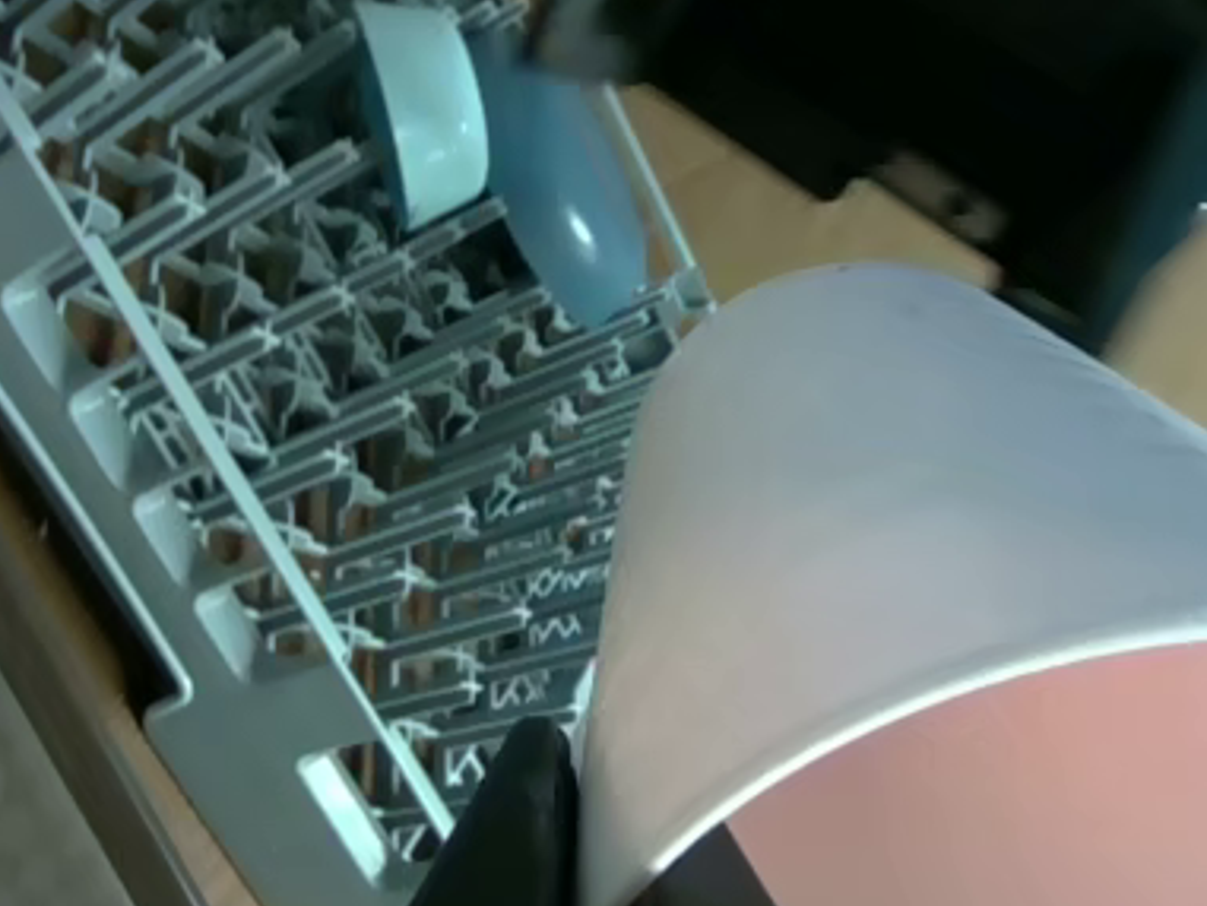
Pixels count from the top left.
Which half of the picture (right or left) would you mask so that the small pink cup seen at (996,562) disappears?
Right

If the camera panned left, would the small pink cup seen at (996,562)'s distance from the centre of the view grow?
Yes

